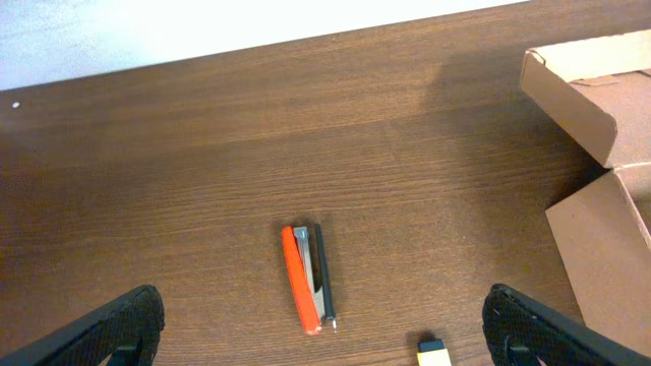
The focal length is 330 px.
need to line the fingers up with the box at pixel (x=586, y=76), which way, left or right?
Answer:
right
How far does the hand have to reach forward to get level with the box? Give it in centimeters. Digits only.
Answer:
27.7
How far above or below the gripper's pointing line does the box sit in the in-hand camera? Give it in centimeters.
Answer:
2.4 up
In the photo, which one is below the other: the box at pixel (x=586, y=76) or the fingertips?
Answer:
the fingertips
